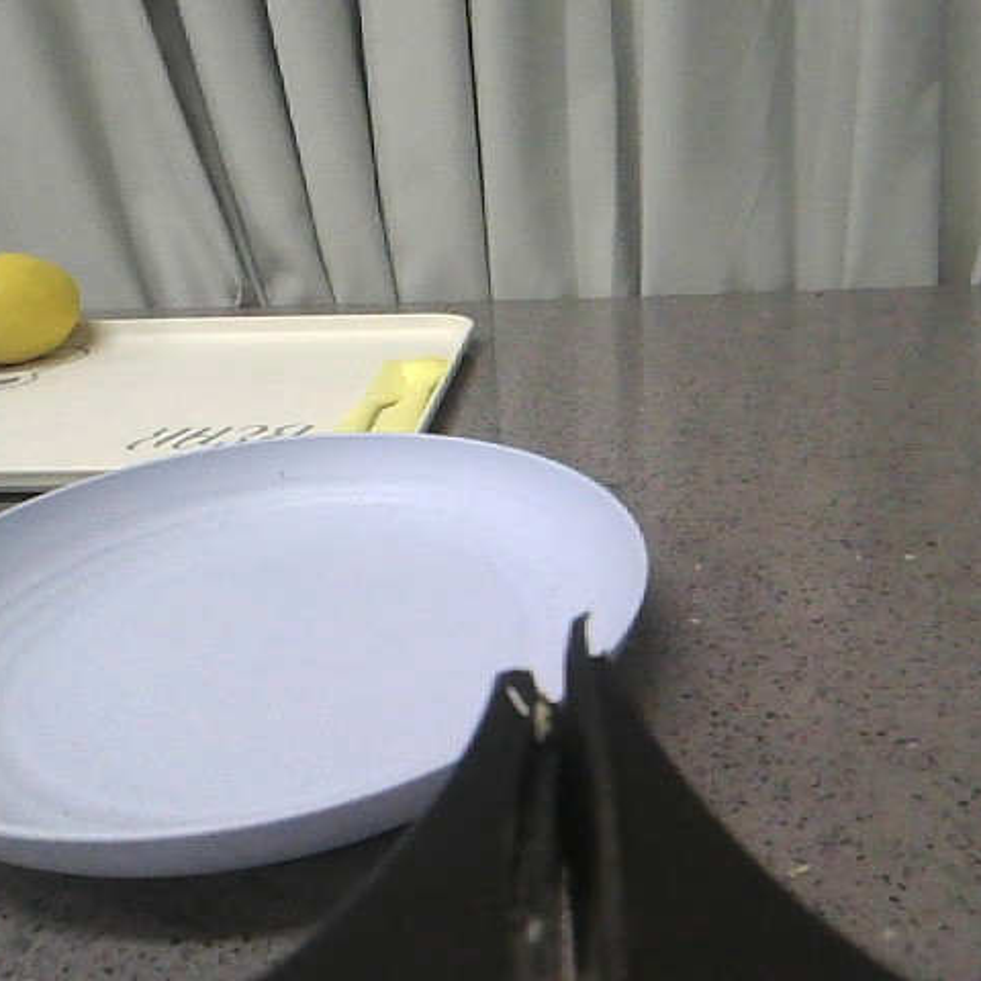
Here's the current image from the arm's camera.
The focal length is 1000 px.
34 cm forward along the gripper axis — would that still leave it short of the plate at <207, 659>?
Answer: no
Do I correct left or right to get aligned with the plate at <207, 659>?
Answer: The answer is left.
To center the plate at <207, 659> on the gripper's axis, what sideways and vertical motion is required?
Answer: Move the gripper 10.7 cm to the left and 9.4 cm down.
